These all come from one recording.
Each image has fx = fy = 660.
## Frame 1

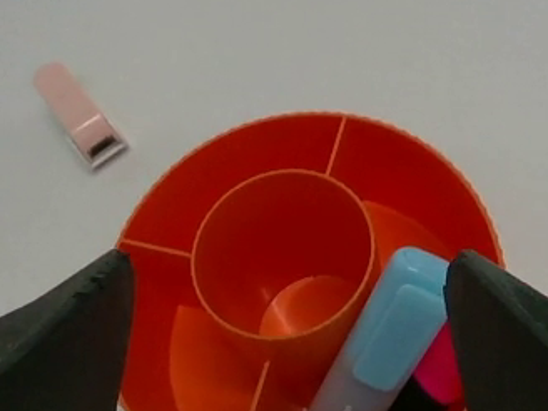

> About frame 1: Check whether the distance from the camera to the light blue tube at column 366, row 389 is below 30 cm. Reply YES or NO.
YES
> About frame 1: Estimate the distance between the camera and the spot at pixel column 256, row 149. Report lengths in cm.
around 28.4 cm
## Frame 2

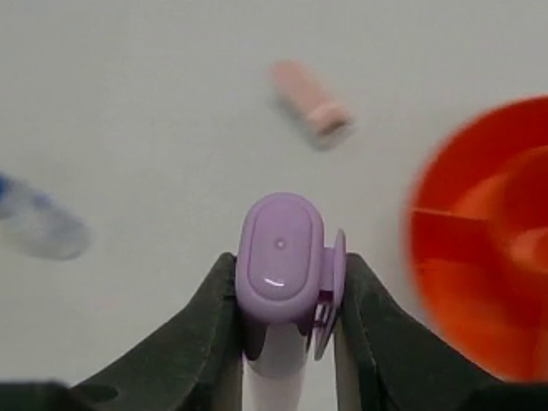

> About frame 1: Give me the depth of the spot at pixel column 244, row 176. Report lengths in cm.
around 29.0 cm
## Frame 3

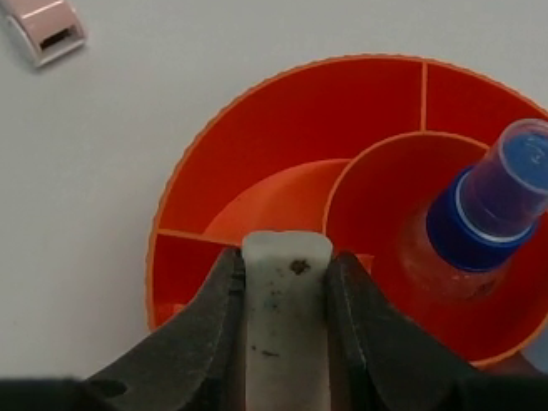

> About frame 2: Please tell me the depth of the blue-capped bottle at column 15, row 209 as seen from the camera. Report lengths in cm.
around 44.3 cm
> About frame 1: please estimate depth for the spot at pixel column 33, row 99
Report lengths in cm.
around 44.4 cm
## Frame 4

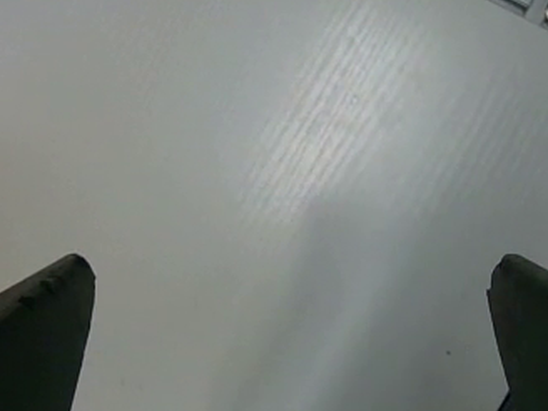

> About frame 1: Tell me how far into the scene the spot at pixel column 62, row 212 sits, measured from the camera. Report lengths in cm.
around 39.2 cm
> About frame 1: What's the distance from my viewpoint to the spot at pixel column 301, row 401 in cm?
around 26.0 cm
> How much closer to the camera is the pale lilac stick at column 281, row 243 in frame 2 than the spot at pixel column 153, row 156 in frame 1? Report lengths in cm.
28.3 cm
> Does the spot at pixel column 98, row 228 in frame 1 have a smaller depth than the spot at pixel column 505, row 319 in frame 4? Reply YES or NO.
NO
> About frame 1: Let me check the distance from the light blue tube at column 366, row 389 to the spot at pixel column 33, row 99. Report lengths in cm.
around 32.9 cm
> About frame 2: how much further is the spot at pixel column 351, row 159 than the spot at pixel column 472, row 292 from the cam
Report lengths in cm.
around 9.7 cm
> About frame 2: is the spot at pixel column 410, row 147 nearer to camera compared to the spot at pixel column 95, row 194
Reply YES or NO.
YES
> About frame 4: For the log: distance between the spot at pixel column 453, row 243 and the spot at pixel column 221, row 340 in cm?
around 12.5 cm
